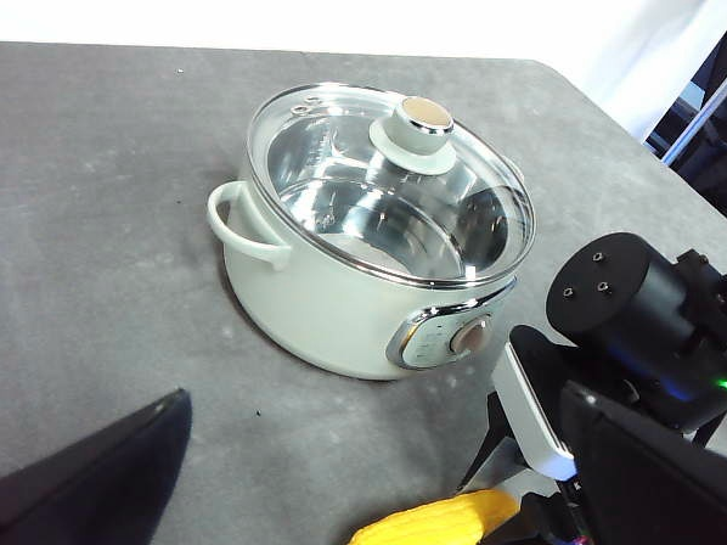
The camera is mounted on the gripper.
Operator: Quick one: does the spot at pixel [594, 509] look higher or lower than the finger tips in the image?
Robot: Lower
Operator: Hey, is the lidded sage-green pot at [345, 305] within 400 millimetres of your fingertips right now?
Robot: Yes
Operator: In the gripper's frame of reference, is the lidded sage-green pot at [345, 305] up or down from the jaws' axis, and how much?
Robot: Down by 70 millimetres
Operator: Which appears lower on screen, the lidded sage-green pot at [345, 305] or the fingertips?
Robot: The fingertips
